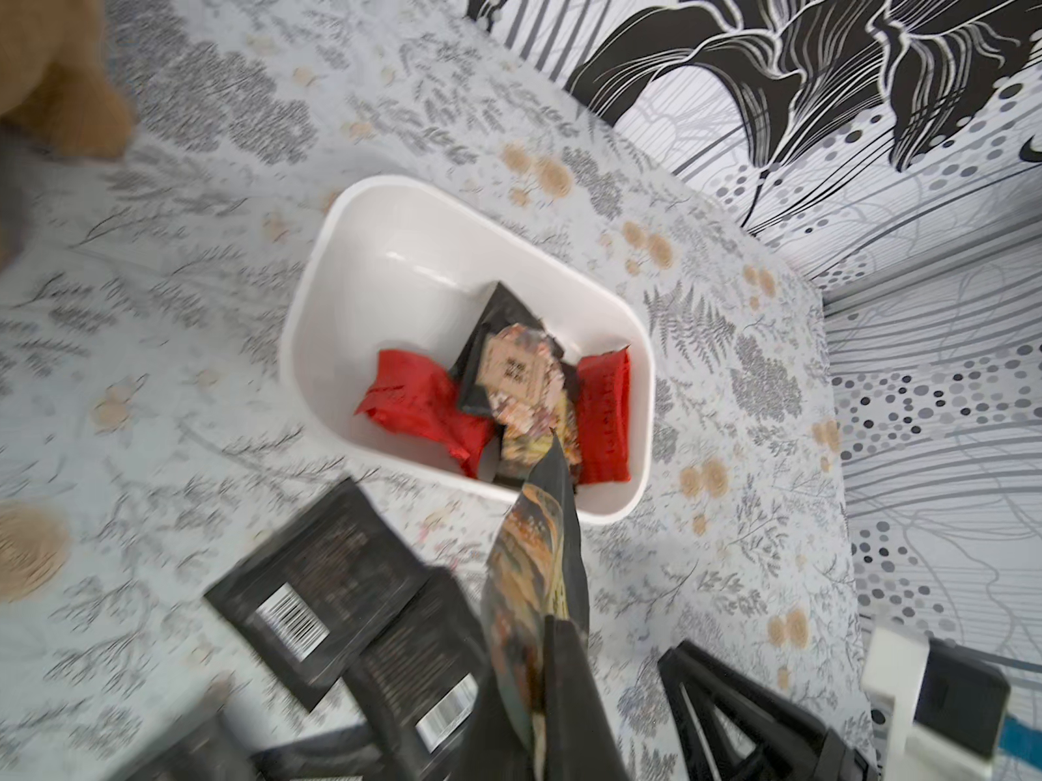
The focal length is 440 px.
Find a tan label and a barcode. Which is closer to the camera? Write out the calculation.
Tan label: at (510, 367), depth ≈ 30.5 cm
Barcode: at (284, 611), depth ≈ 23.5 cm
Comparison: 23.5 < 30.5
Answer: barcode
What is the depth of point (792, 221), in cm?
60.2
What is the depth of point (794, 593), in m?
0.49
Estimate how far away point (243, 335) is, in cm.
25.9
